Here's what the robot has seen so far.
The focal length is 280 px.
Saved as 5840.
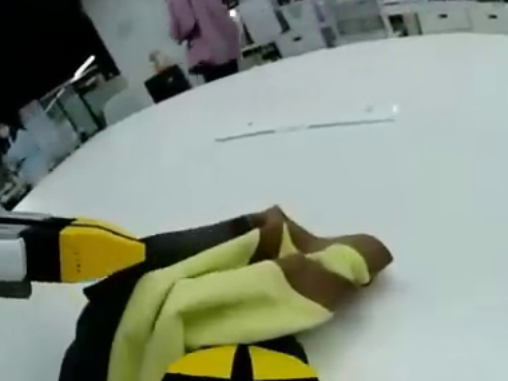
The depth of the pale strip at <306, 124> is 389 millimetres.
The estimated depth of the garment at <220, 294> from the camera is 122 millimetres.
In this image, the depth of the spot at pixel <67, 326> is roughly 234 millimetres.
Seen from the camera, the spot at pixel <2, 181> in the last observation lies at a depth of 3557 millimetres.
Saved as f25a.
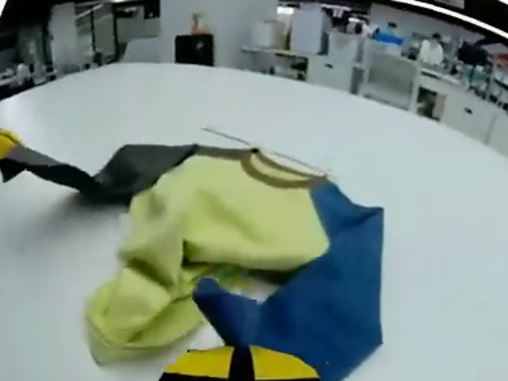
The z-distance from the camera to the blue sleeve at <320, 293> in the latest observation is 221 millimetres.
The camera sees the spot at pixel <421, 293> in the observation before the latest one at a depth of 140 millimetres.
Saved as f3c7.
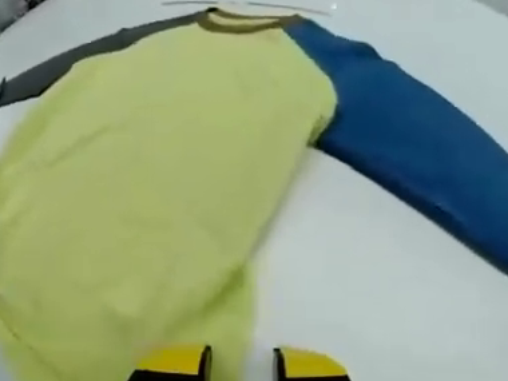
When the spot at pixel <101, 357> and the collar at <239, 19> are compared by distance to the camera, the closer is the spot at pixel <101, 357>.
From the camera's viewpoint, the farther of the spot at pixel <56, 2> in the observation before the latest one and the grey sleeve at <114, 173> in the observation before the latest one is the spot at pixel <56, 2> in the observation before the latest one.
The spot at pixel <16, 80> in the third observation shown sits 348 millimetres from the camera.
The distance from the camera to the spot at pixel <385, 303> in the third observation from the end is 146 millimetres.
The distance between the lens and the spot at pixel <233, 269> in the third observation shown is 145 millimetres.
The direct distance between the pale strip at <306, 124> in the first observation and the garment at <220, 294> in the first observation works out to 315 millimetres.
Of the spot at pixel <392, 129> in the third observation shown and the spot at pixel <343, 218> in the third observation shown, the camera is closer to the spot at pixel <343, 218> in the third observation shown.
